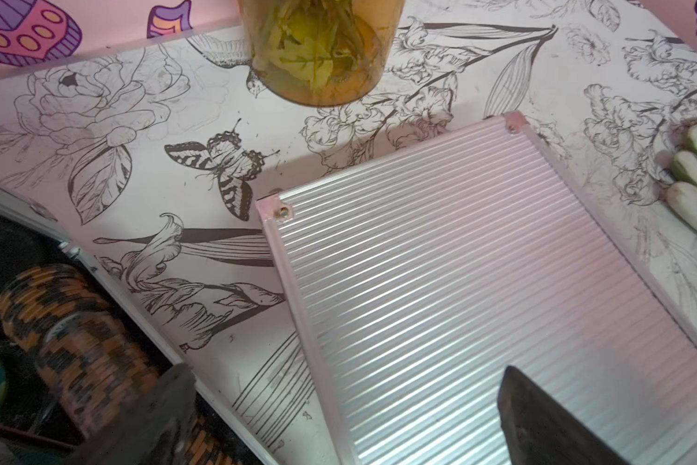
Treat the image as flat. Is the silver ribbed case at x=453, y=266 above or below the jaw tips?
above
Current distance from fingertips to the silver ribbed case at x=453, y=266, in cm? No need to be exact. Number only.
11
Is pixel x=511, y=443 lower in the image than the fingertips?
yes
